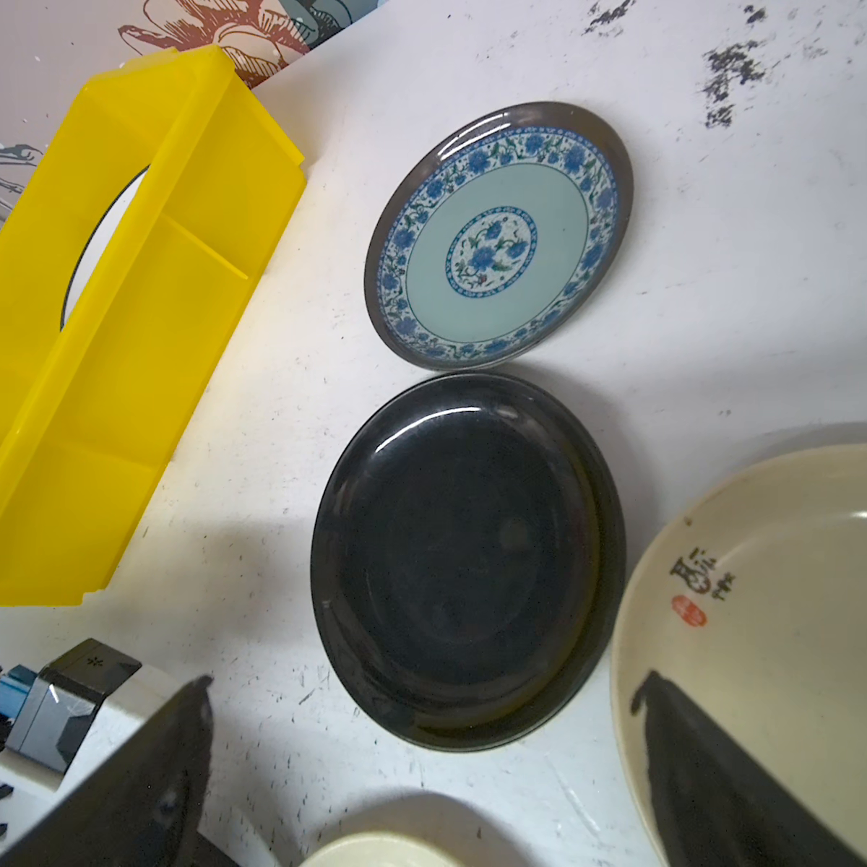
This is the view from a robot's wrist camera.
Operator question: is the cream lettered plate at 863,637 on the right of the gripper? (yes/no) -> Yes.
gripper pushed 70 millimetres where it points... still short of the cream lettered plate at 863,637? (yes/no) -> No.
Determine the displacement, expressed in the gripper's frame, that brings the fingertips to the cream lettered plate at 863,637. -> Right: 136 millimetres / down: 36 millimetres / forward: 48 millimetres.
